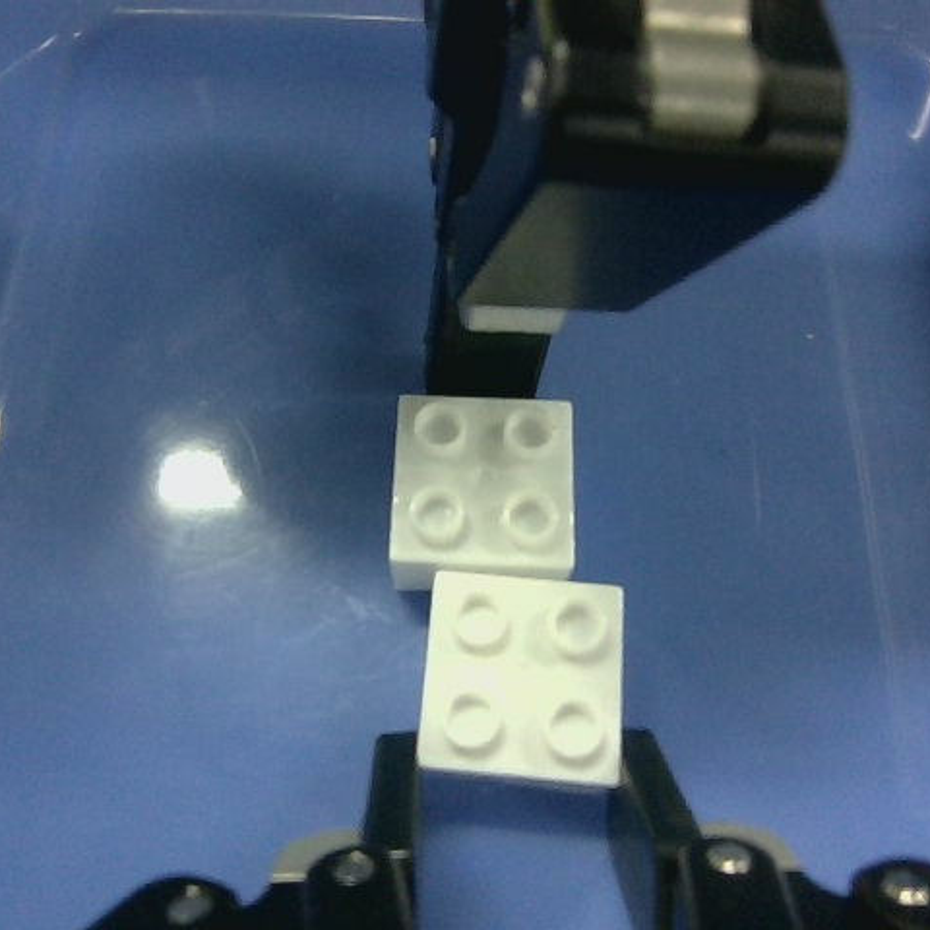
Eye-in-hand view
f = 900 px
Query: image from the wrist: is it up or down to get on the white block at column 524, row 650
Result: up
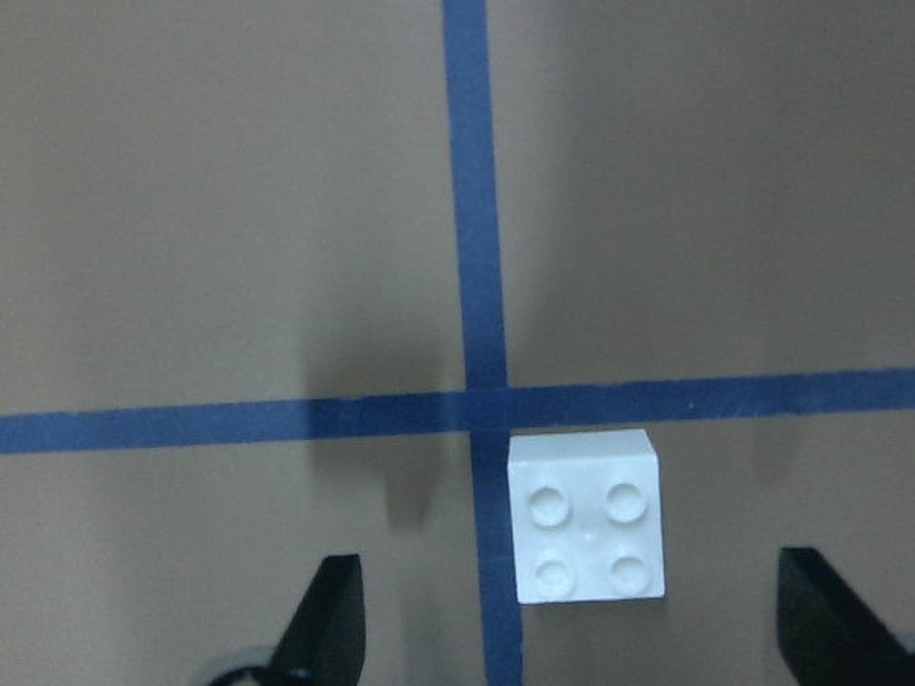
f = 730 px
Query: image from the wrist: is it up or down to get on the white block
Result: up
